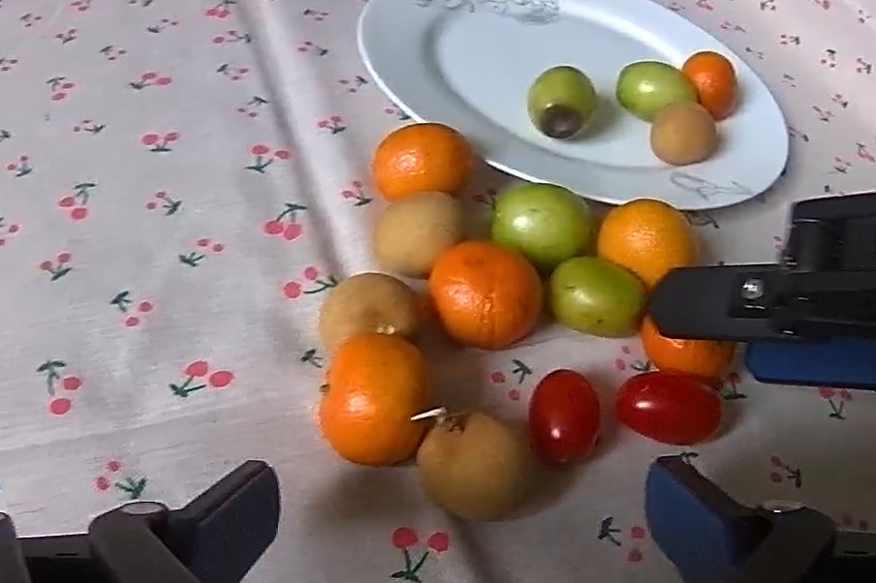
If the photo were cut vertically halfway between the orange near (484, 289) and the brown fruit near (683, 136), would the orange near (484, 289) be on the left or right piece?

left

Seen from the camera, which direction should I sweep my arm to get from the orange near (484, 289) over to the brown fruit near (683, 136): right or left?

right

